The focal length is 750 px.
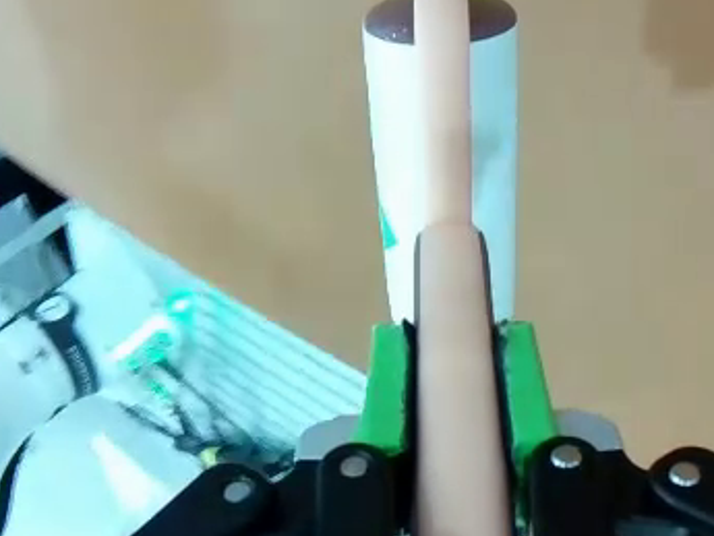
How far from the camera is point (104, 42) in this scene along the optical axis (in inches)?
21.64

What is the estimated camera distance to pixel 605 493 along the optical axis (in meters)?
0.10

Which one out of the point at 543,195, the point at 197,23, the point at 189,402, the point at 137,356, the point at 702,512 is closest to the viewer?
the point at 702,512

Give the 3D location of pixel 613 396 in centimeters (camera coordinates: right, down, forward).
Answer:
(14.2, 7.4, 40.0)

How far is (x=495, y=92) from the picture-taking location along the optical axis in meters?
0.17

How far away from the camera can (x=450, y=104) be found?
0.15m

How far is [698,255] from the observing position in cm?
32.3

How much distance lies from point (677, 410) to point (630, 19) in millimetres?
213

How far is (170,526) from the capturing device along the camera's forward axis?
108 mm

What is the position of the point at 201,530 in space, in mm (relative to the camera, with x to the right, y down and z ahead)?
(-24, 39, 107)

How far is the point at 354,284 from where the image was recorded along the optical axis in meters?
0.49

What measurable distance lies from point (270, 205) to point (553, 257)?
211 millimetres

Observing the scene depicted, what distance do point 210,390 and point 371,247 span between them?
1.704ft

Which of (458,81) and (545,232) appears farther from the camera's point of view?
(545,232)

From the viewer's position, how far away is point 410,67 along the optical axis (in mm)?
161

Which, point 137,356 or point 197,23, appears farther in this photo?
point 137,356

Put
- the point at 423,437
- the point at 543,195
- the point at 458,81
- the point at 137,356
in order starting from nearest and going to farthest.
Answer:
the point at 423,437
the point at 458,81
the point at 543,195
the point at 137,356

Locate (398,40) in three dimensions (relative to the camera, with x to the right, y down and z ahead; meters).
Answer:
(0.009, -0.052, 0.166)

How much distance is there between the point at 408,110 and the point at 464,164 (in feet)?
0.06

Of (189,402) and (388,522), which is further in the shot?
(189,402)

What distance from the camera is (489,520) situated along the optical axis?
0.374 ft

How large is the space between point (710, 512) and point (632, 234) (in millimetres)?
263

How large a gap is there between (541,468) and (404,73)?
0.09 m
